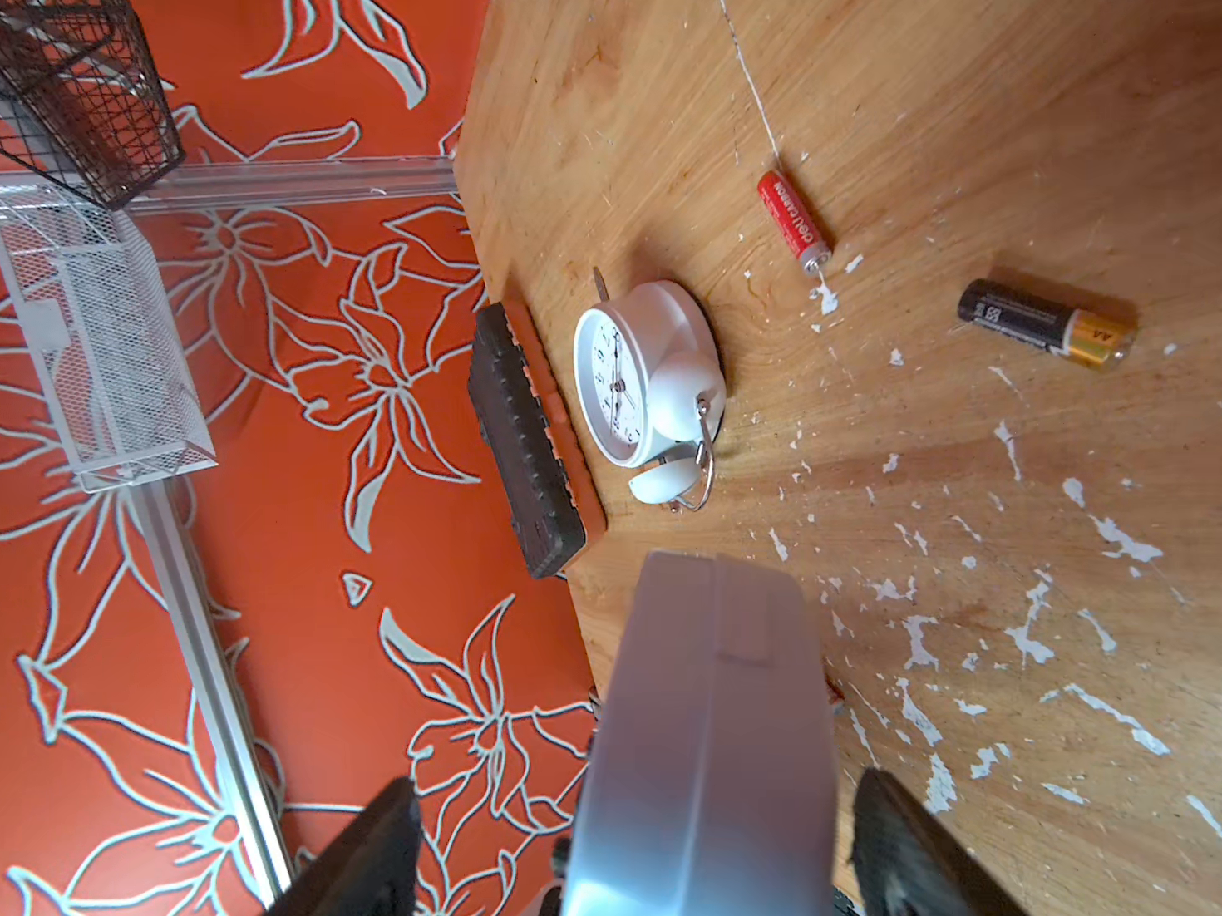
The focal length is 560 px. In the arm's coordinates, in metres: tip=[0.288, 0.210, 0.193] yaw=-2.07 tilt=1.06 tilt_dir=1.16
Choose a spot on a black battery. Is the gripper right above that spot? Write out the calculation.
Black battery: at (1047, 323)
Going straight down, the gripper lands at: (1163, 509)
Offset right in the image ≈ -0.042 m
Offset up in the image ≈ 0.044 m
Image right, in the arm's axes = (cos(yaw), sin(yaw)) = (cos(-2.07), sin(-2.07)) = (-0.479, -0.878)
Image up, in the arm's axes = (-sin(yaw), cos(yaw)) = (0.878, -0.479)
Move = offset right × image right + offset up × image up = -0.042 × (-0.479, -0.878) + 0.044 × (0.878, -0.479) = (0.059, 0.016) m
New position = tip + move = (0.288, 0.210) + (0.059, 0.016) = (0.347, 0.226) m
Distance to move = √(0.059² + 0.016²) = 0.061 m
Lined up (within 0.02 m)? 0.061 ≥ 0.02, so no
